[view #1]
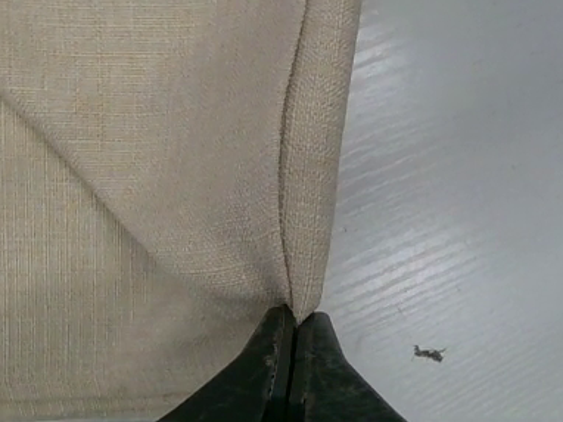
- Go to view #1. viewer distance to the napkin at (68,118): 17.1 cm
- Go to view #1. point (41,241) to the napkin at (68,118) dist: 3.7 cm
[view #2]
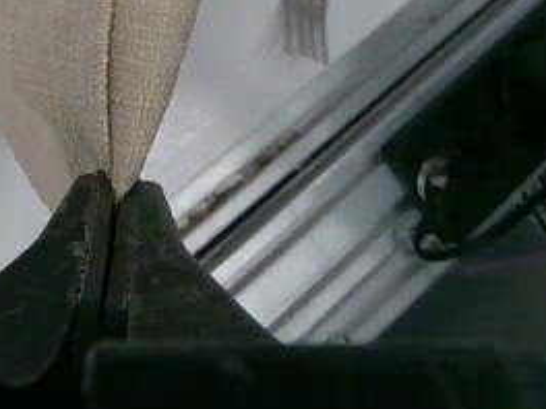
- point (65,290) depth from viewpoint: 9.0 cm
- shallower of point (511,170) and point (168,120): Point (168,120)
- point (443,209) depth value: 45.6 cm
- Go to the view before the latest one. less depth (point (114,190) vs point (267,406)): Point (267,406)
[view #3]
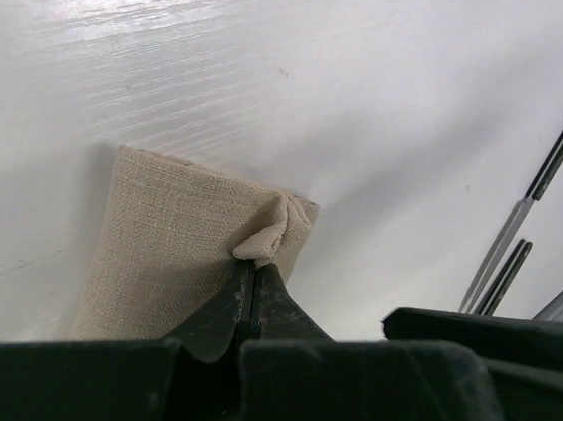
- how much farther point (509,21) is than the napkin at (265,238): 10.1 cm
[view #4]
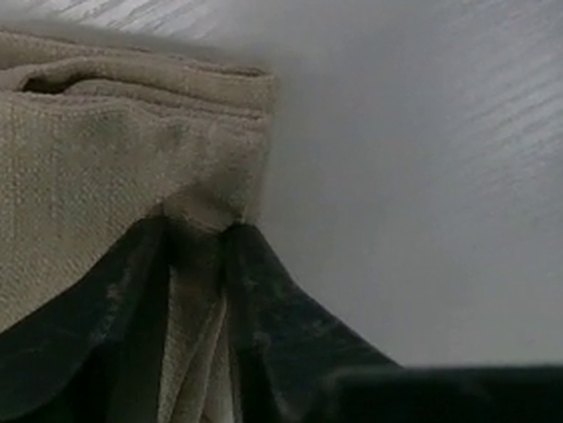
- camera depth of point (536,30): 14.3 cm
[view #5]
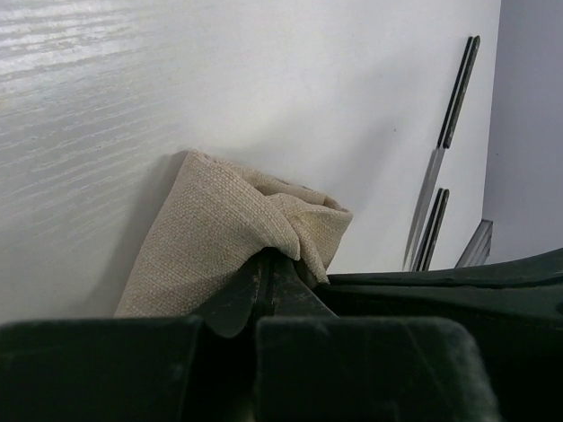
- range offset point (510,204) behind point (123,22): 44.6 cm
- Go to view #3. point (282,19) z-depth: 15.3 cm
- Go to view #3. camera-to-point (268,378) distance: 3.1 cm
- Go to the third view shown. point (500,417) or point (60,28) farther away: Point (60,28)
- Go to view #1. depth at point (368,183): 20.2 cm
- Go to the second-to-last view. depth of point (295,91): 14.9 cm
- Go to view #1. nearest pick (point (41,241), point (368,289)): Point (41,241)
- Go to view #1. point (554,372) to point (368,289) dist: 8.5 cm
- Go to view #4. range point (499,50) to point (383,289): 5.2 cm
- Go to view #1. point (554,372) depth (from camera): 21.6 cm
